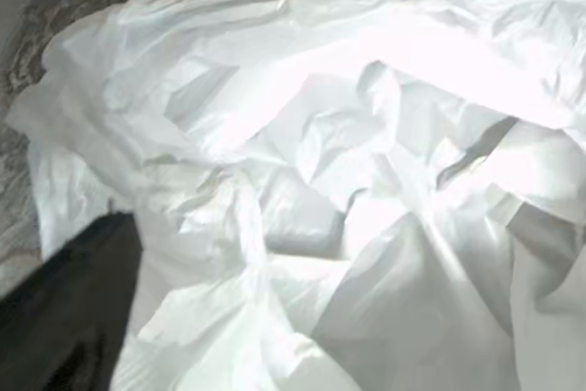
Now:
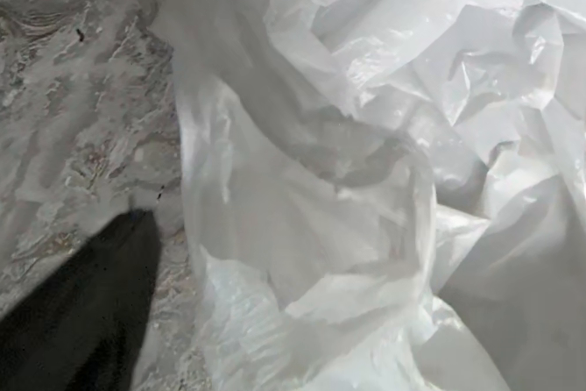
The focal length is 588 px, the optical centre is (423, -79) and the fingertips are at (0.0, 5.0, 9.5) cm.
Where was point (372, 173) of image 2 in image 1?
[201, 199]
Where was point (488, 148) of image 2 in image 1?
[344, 198]
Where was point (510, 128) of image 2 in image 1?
[362, 176]
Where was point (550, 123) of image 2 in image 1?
[395, 164]
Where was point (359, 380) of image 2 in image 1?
out of view
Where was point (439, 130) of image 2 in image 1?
[299, 190]
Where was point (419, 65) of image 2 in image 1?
[272, 132]
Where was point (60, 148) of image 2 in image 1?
out of view
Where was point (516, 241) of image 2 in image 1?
[377, 278]
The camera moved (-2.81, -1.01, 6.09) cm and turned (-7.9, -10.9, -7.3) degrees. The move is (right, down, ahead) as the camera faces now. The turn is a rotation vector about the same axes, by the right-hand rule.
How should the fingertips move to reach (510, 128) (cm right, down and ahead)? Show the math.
In image 1: (362, 176)
Lens distortion: small
Corrected for the turn = (362, 176) rotated by (7.9, 10.9, 7.3) degrees = (449, 81)
Disparity in x = 449 - 510 = -61 px
Pixels from centre = 449 - 423 = 26 px
Depth = (focal length × move right - pixels from centre × move ahead) / disparity = (588 × (-2.81) - 26 × 6.09) / (-61) = (-1652.28 - 158.34) / (-61) = -1810.62 / (-61) = 29.7 cm
Right of the camera ≈ 4.4 cm
Down from the camera ≈ 9.8 cm
From the fingertips = (right, down, depth) - fingertips = (4.4, 9.8, 29.7) - (0.0, 5.0, 9.5) = (4.4, 4.8, 20.2) cm
Between the fingers? no
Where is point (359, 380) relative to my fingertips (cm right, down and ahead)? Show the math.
In image 1: out of view, so can't triangulate
Depth ≈ 18.1 cm
Right of the camera ≈ -2.0 cm
Down from the camera ≈ 13.2 cm
From the fingertips = (right, down, depth) - fingertips = (-2.0, 13.2, 18.1) - (0.0, 5.0, 9.5) = (-2.0, 8.2, 8.6) cm
Between the fingers? no
